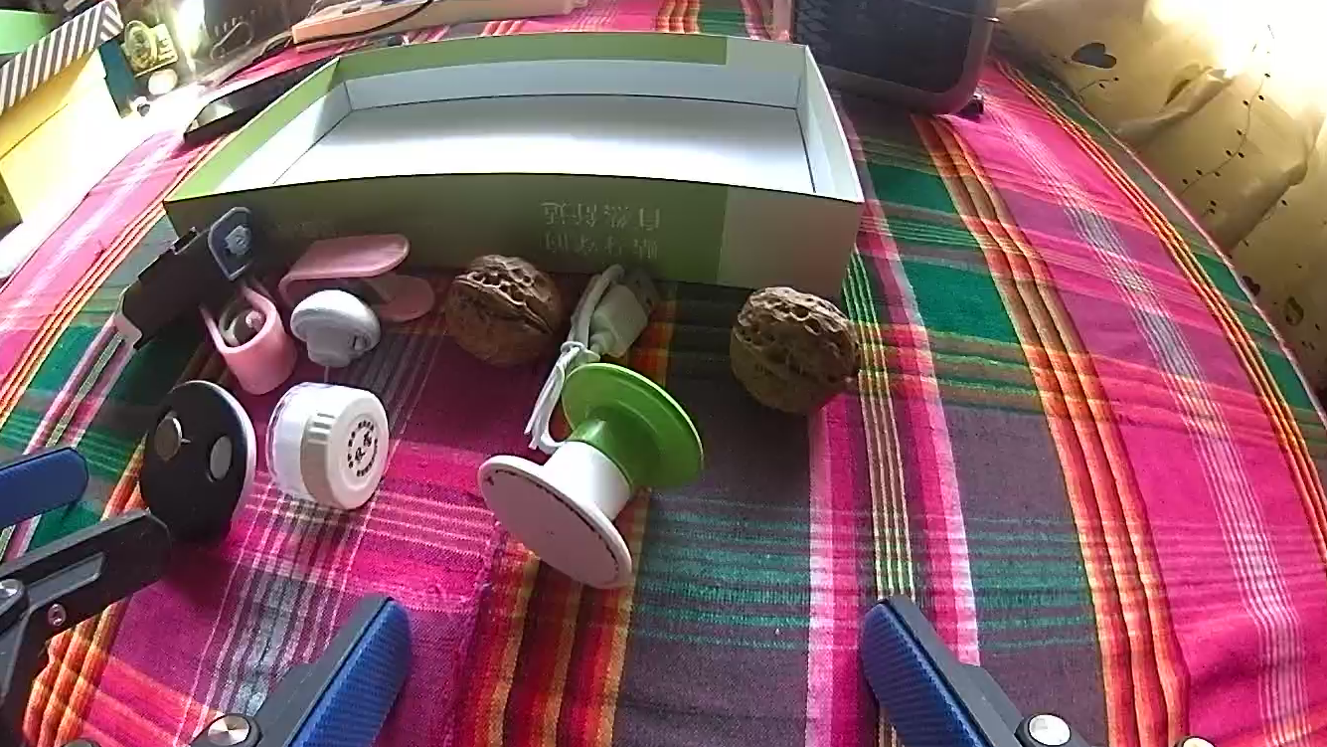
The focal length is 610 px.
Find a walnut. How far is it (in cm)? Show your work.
Location: (791, 346)
Endpoints: (732, 331), (856, 372)
Apparent size = √((856 - 732)² + (372 - 331)²) = 131 px
Physical size ≈ 3.1 cm
Distance = focal length · physical size / apparent size = 610 · 3.1 / 131 = 14.4 cm
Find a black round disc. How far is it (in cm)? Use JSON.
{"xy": [200, 436], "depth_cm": 12.4}
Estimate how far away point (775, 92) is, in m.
0.252
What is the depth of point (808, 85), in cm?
22.8
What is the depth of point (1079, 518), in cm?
13.0
